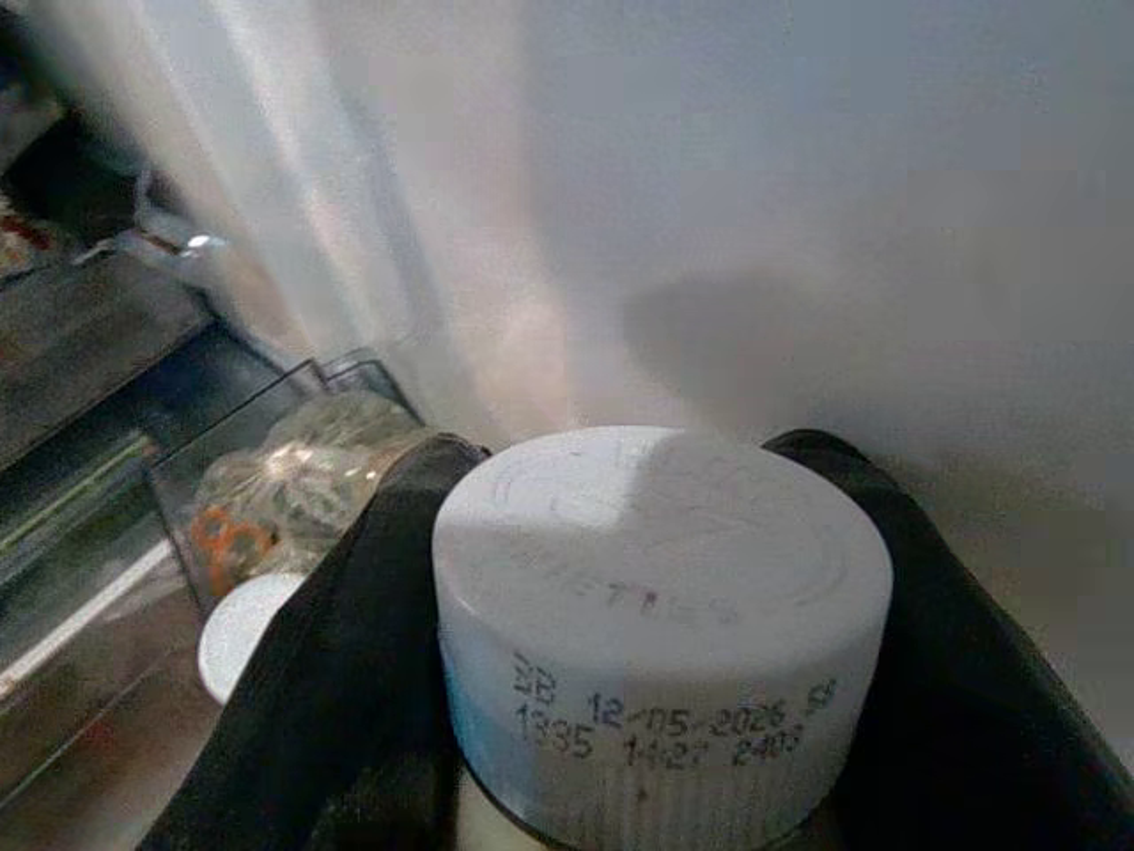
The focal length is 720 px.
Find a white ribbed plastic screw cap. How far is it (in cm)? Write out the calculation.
Pixel: (663, 598)
Edges: (442, 639), (879, 639)
Size in the image = 879 − 442 = 437 px
True size ≈ 3.5 cm
Distance = focal length × true size / size in the image = 720 × 3.5 / 437 = 5.8 cm
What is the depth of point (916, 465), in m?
0.09
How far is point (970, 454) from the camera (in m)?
0.08
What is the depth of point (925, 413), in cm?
8.1
